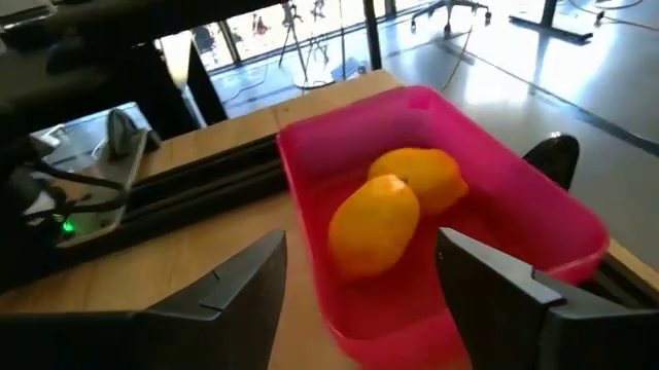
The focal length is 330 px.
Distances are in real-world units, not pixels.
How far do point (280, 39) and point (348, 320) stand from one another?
10.908 feet

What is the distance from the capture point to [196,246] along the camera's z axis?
11.00 inches

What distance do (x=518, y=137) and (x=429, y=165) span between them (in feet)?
5.663

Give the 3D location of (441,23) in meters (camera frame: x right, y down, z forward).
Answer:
(0.993, -1.550, 3.158)

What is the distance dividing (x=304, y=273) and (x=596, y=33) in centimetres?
306.7

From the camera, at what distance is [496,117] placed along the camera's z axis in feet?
6.088

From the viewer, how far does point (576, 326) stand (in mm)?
52

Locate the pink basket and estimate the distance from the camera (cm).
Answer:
(535,210), 17.5 cm

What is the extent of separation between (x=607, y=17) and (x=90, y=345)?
3475 millimetres

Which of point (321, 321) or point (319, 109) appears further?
point (319, 109)

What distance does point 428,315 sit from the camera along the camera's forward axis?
0.193 meters

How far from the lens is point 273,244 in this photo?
3.49 inches

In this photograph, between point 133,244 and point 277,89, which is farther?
point 277,89

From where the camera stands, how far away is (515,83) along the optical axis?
2092 mm

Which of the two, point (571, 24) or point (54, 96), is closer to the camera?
point (54, 96)

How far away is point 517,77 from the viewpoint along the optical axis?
7.027ft

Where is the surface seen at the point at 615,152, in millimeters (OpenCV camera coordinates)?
(1235, -149, 1469)

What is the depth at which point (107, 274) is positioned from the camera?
0.274 m
